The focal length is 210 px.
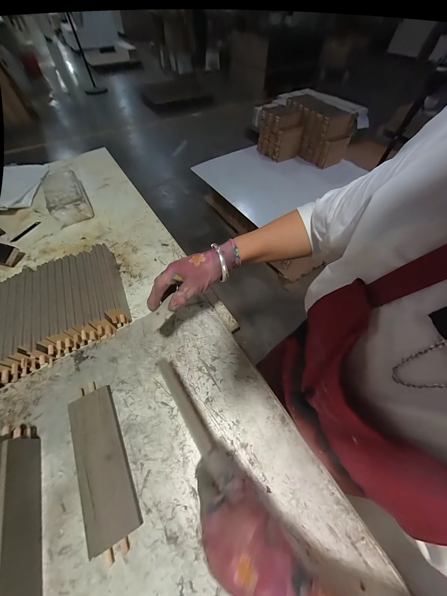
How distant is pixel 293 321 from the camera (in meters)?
1.520

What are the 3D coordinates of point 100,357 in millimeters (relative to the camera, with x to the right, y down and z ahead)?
(-245, 118, 424)

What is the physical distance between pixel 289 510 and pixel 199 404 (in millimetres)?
192

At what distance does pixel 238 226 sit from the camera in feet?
5.439

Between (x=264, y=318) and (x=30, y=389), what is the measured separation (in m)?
1.302

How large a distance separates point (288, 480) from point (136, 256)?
1.921ft

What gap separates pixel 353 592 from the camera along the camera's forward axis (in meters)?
0.263

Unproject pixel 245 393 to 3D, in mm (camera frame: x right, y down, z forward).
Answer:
(39, 171, 382)

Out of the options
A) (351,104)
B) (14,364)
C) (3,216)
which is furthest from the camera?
(351,104)

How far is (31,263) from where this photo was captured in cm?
58.4

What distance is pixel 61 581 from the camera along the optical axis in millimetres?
266

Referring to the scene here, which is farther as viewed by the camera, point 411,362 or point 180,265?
point 180,265

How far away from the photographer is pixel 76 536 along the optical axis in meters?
0.289

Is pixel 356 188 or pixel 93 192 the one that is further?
pixel 93 192

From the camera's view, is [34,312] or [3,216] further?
[3,216]

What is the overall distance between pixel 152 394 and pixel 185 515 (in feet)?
0.566

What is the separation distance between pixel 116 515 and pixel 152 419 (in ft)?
0.387

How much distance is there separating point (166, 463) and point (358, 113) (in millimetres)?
2483

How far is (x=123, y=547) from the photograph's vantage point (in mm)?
279

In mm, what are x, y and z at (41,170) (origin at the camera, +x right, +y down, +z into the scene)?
(-721, -504, 844)

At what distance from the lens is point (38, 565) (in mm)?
272

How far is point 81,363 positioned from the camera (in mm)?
416

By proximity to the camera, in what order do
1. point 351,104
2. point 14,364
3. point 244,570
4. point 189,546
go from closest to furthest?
point 244,570, point 189,546, point 14,364, point 351,104
